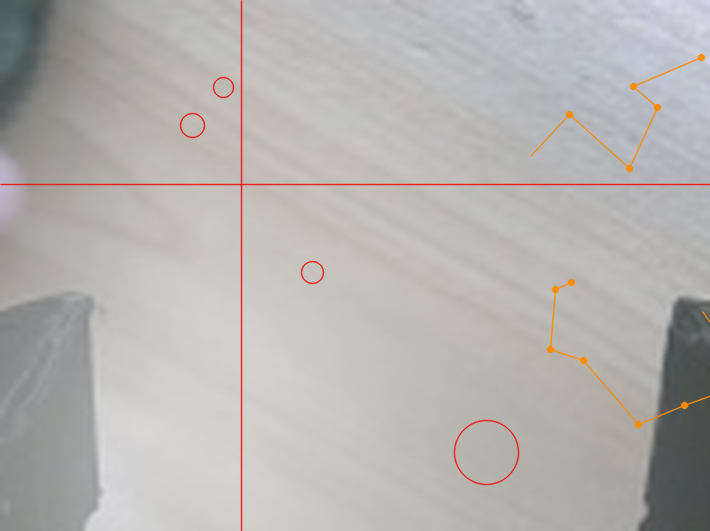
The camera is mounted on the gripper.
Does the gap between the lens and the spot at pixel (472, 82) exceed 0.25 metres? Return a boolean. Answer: False
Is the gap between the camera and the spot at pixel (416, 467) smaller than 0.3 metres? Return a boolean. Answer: True
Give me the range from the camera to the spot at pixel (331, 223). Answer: 0.136 metres.
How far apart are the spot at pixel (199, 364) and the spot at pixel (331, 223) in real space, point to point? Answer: 0.026 metres.
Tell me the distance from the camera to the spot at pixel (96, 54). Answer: 0.134 metres.
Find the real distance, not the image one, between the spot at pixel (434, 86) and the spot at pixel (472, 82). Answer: 0.005 metres.
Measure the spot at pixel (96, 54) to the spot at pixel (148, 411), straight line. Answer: 0.048 metres.
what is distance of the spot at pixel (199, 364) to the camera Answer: 0.136 metres.
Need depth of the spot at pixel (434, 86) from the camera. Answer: 0.137 metres.
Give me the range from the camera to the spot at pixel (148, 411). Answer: 0.135 metres.
